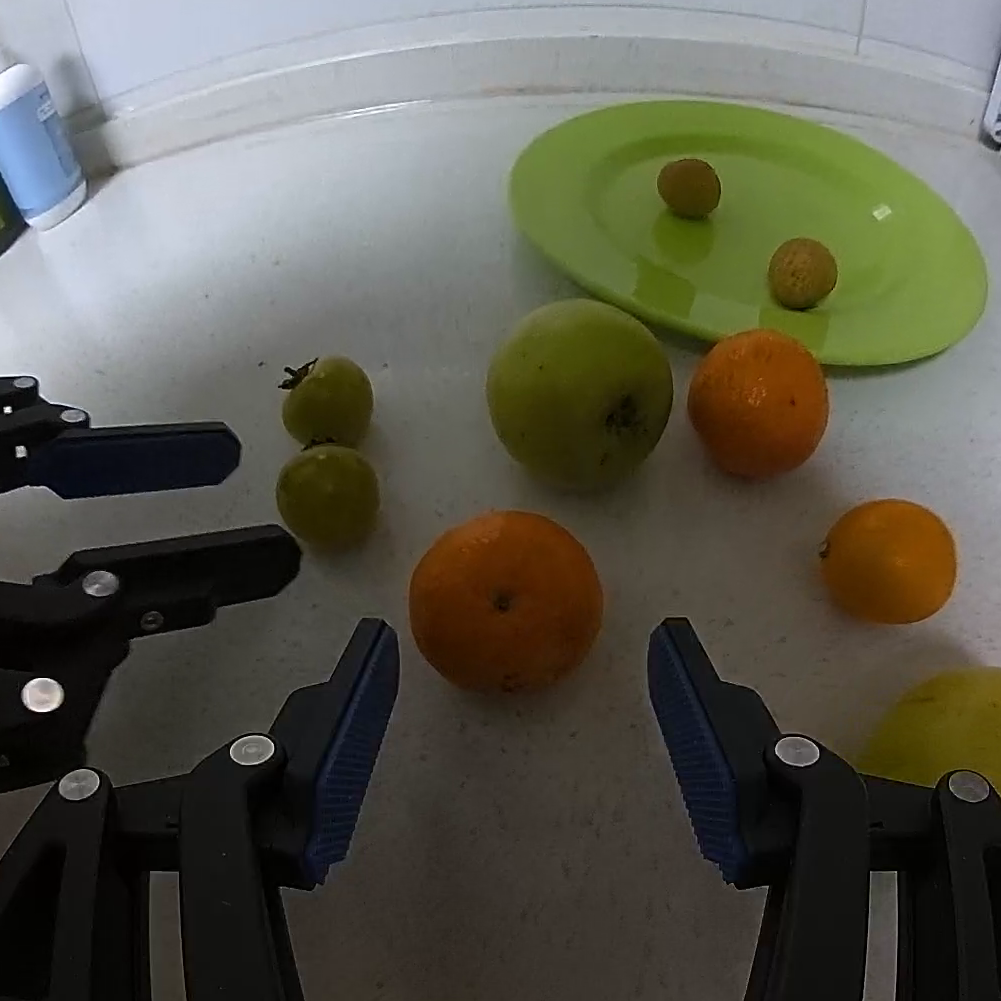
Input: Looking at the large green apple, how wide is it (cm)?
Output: Around 4.8 centimetres
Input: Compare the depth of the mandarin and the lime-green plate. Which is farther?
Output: The lime-green plate
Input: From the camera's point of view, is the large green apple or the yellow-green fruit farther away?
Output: The large green apple
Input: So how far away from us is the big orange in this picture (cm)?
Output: Around 12.0 centimetres
